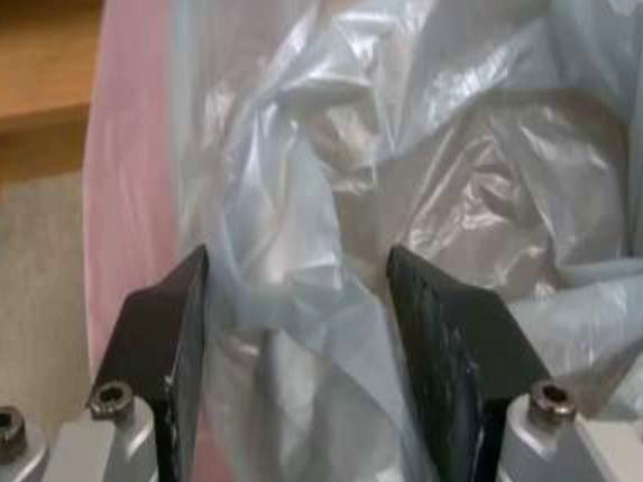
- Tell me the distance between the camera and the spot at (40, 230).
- Around 0.426 m.
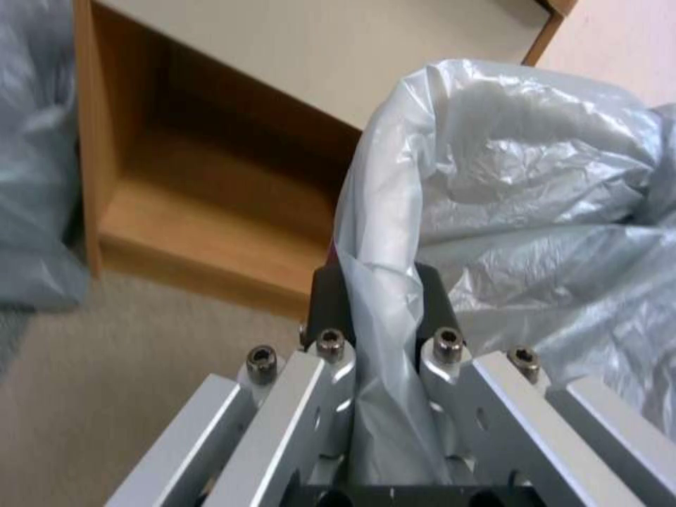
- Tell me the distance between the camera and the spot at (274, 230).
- Around 0.522 m.
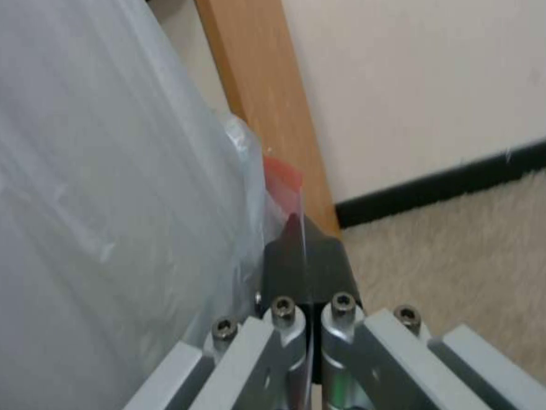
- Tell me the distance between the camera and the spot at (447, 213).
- Around 0.600 m.
